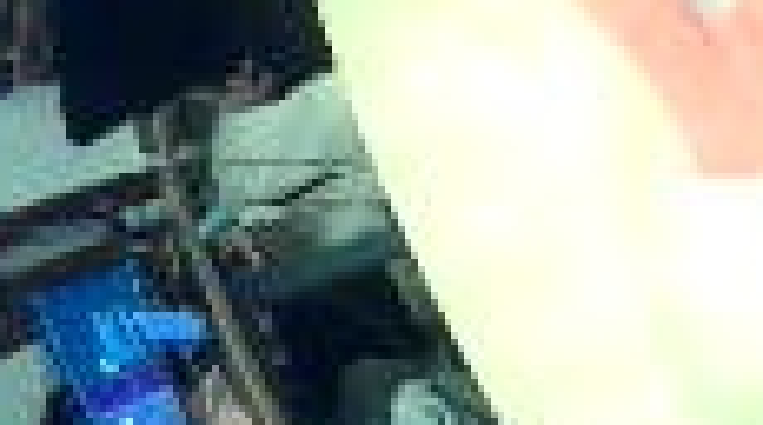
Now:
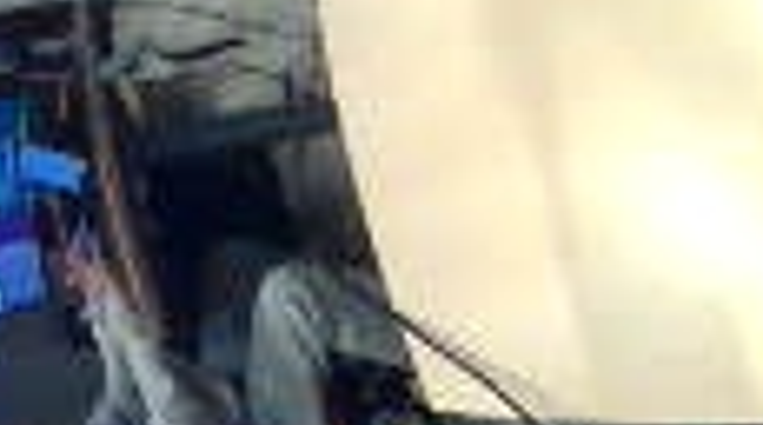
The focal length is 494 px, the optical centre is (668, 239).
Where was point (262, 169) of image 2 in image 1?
[384, 291]
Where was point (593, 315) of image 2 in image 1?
[693, 412]
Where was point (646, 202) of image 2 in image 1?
[719, 290]
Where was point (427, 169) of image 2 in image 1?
[504, 290]
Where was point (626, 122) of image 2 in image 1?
[679, 211]
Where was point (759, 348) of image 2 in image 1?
out of view
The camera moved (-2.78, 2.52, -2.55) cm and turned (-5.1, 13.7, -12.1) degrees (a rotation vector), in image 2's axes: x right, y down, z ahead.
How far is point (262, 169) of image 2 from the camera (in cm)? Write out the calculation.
In image 1: (384, 291)
Lens distortion: too large to triangulate
Depth by eye ≈ 148.0 cm
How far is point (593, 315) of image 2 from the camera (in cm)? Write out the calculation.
In image 1: (693, 412)
Lens distortion: small
Without the rotation = (693, 412) rotated by (5.1, -13.7, 12.1) degrees = (543, 357)
Disparity in x = 543 − 593 = -50 px
Pixels from centre = 543 − 668 = -125 px
Depth = (focal length × move right − pixels from centre × move ahead) ÷ disparity = (494 × (-2.78) − (-125) × (-2.55)) ÷ (-50) = (-1373.32 − 318.75) ÷ (-50) = -1692.07 ÷ (-50) = 33.8 cm
